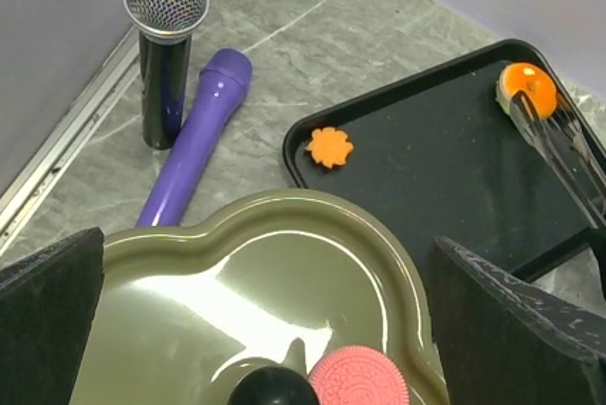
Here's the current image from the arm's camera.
Seen from the wrist camera, if the arm fetches the purple cylinder at pixel (224, 77) and brings it back to the gripper's starting point, is the trip back a move to the left? no
Working up from the photo's lower edge, would the orange flower-shaped pastry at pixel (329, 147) be met sooner than the purple cylinder at pixel (224, 77)? yes
In a left-right mirrored copy of the photo, which side of the purple cylinder at pixel (224, 77) is the orange flower-shaped pastry on, left or right? left
If I widen the canvas only on the side where the orange flower-shaped pastry lies relative to the gripper, do I extend the right or left edge? right
